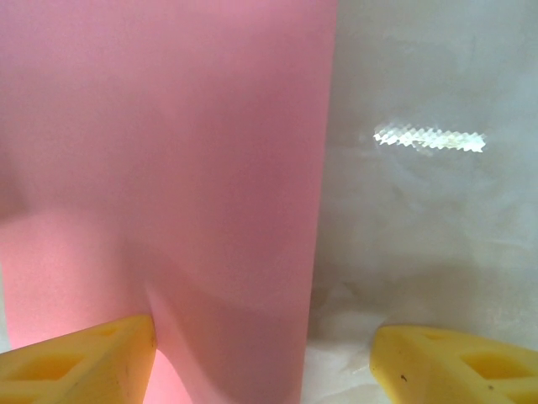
How far the fingers are from the paper sheet located at 169,169 in mm? Just the number.
Answer:
53
